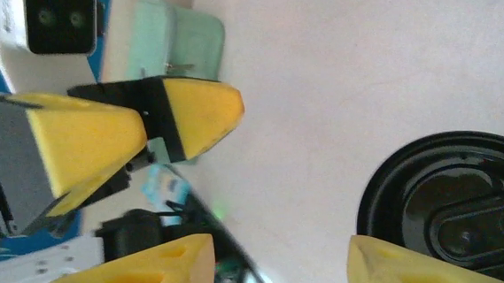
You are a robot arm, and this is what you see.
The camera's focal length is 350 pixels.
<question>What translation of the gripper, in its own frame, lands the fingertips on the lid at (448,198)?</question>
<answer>7.5 centimeters to the right / 2.6 centimeters down / 5.6 centimeters forward</answer>
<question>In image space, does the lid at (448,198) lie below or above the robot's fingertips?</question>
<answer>above</answer>
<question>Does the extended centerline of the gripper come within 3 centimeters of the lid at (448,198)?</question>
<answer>no</answer>
